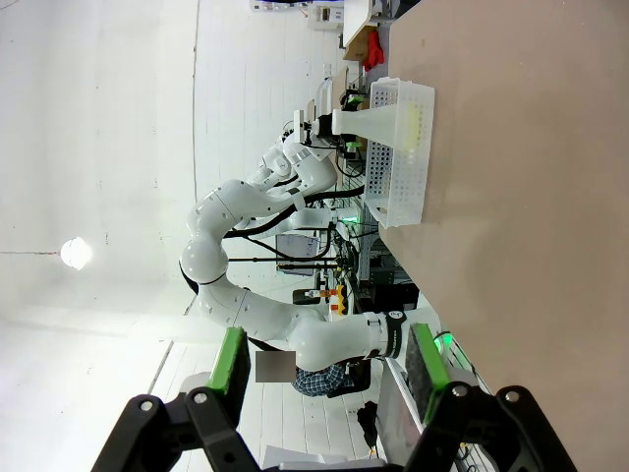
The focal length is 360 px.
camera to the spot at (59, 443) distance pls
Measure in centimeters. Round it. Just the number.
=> 214
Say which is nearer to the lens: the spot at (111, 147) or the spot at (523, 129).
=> spot at (523, 129)
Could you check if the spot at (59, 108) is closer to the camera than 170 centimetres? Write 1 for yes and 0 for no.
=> 0
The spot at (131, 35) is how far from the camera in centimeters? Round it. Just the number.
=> 351
